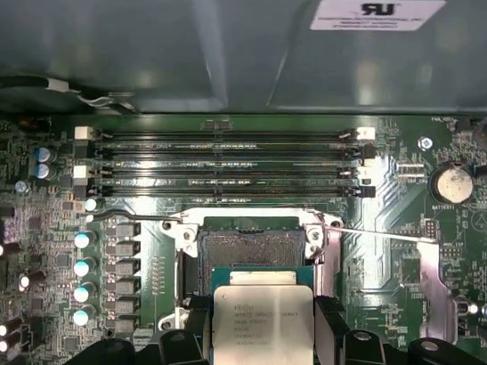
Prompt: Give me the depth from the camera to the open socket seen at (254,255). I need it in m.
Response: The open socket seen at (254,255) lies at roughly 0.193 m from the camera.

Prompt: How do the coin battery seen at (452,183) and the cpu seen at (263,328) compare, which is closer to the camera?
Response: Between the coin battery seen at (452,183) and the cpu seen at (263,328), the one that comes first in depth is the cpu.

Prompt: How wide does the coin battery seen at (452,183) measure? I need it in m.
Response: The coin battery seen at (452,183) is approximately 0.023 m in width.

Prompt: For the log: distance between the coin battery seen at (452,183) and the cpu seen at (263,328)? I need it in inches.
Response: The coin battery seen at (452,183) and the cpu seen at (263,328) are 5.2 in apart.

